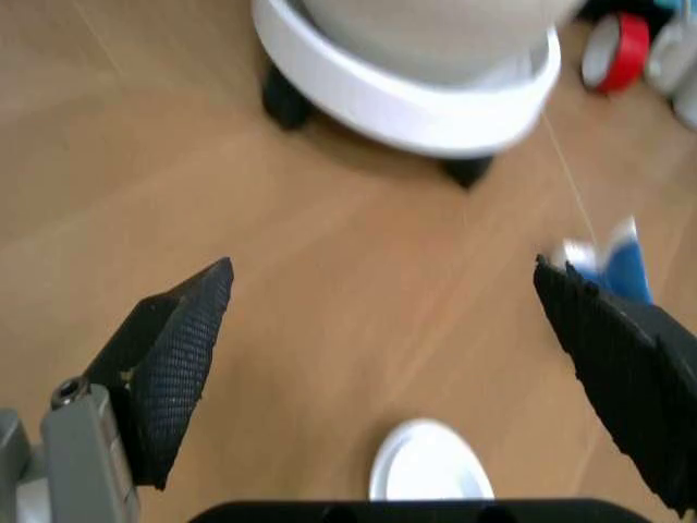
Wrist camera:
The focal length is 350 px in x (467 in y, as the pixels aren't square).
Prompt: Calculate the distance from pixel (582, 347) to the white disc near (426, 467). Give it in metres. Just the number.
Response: 0.197

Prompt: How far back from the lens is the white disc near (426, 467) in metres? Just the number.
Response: 0.269

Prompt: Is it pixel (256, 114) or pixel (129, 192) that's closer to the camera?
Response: pixel (129, 192)

